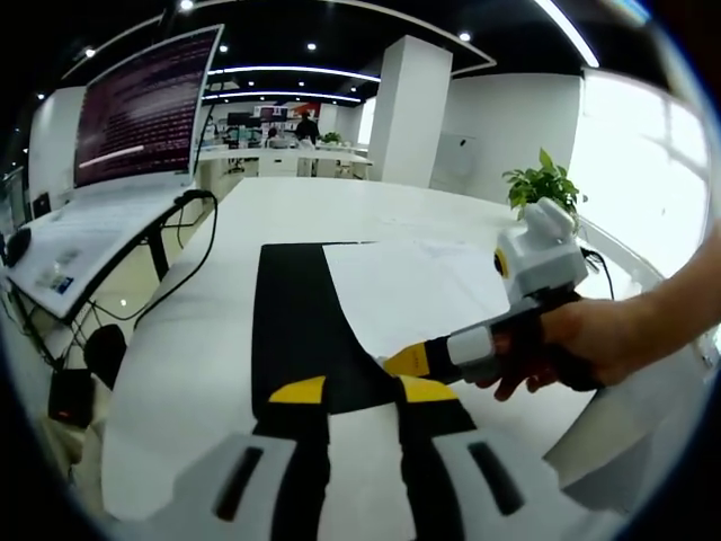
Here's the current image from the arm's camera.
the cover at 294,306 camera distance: 28 centimeters
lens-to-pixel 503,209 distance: 128 centimeters
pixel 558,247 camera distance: 13 centimeters
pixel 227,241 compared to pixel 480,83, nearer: pixel 227,241
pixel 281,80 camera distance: 446 centimeters
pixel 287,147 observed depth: 334 centimeters
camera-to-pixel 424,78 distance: 220 centimeters
